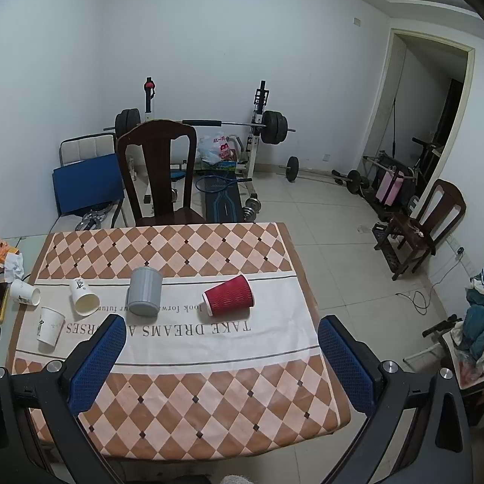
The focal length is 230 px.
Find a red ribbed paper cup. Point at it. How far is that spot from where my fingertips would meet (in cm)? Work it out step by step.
Where the fingertips would meet: pixel (223, 314), depth ≈ 12.9 cm
Red ribbed paper cup: pixel (230, 296), depth ≈ 53.5 cm
Forward = object depth − fingertip depth = 53.5 − 12.9 = 40.6 cm
Right of the fingertips ≈ 2.0 cm
Down from the fingertips ≈ 7.0 cm
Total distance = √(forward² + right² + down²) = √(40.6² + 2.0² + 7.0²) = 41.2 cm
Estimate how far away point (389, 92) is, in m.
1.75
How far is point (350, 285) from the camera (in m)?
1.57
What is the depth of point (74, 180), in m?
1.16
